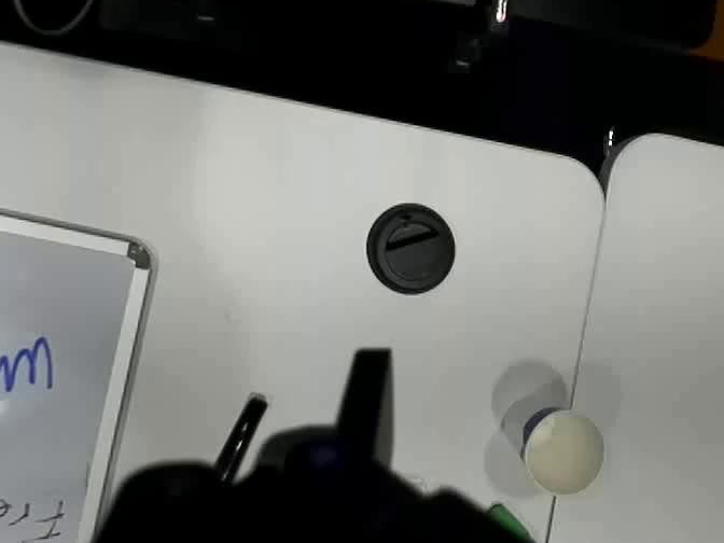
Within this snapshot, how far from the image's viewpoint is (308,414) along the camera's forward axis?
702 millimetres

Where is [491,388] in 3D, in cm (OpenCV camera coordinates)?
(12.2, 11.0, 72.8)

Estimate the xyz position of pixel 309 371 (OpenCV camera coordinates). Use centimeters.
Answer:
(-4.4, 8.8, 69.8)

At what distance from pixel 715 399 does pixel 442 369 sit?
0.293 meters

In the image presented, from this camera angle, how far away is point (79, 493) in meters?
0.670

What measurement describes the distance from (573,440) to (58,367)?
425 millimetres

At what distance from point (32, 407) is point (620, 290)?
0.521 meters

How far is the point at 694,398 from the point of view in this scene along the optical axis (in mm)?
764

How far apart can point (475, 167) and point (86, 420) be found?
0.389 m

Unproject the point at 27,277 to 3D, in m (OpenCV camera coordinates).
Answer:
(-0.258, 0.005, 0.653)

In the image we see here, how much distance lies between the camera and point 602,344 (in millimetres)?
741

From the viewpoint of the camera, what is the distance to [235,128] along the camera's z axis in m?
0.670

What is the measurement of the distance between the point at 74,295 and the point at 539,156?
41.1 centimetres

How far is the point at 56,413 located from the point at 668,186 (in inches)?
22.69

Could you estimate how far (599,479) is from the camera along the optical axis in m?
0.756

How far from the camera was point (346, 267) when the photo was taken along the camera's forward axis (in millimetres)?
695

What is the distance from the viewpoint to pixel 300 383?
698 millimetres

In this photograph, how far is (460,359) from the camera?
2.361 ft
